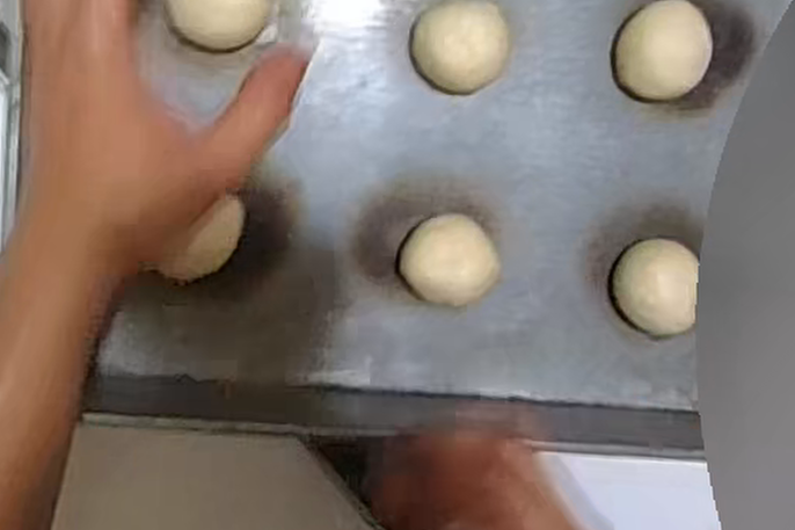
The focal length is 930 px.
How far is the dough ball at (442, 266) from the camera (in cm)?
47.9
